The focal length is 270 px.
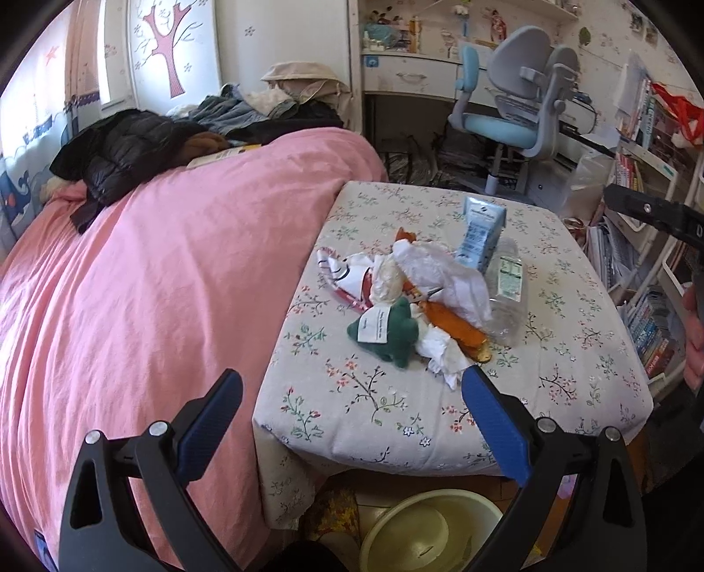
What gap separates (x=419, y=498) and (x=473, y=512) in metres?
0.141

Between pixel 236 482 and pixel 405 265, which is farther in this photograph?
pixel 405 265

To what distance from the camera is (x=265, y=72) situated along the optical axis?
2.847 feet

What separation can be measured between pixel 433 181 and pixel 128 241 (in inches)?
57.58

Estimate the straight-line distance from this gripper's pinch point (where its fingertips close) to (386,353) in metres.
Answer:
0.117

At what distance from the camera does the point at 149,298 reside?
242 mm

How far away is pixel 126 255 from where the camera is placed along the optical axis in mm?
309

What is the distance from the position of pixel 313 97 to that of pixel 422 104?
84.2cm

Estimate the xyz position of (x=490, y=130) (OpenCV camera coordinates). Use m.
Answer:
(0.475, -0.565, 0.708)

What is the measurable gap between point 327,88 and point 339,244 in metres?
0.864

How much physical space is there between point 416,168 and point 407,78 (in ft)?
1.819

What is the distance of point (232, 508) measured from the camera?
0.527 ft

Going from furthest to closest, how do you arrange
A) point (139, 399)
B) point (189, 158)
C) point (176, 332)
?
point (189, 158) > point (176, 332) > point (139, 399)

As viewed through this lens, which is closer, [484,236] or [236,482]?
[236,482]

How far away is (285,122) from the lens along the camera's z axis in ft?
2.420

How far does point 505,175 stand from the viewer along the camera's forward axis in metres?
1.194

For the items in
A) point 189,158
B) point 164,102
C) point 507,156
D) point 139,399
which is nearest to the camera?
point 139,399

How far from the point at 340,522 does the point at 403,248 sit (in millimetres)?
484

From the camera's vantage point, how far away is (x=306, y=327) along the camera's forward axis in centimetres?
27.8

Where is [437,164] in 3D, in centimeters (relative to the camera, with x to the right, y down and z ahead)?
(48.2, -74.2, 134.2)

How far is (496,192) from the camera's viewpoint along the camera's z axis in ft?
3.324

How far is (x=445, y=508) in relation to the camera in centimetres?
38.6

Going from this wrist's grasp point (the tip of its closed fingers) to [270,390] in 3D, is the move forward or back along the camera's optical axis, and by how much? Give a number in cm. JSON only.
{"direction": "forward", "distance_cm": 9.6}

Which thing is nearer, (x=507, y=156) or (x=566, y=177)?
(x=566, y=177)

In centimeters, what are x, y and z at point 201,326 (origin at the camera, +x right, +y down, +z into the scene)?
(-15.2, 3.2, 23.8)

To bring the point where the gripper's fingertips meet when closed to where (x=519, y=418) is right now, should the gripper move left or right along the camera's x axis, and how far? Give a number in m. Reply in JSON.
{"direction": "right", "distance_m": 0.054}

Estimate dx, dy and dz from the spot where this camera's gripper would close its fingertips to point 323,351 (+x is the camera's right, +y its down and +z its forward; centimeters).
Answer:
(-2.8, 2.0, 12.8)
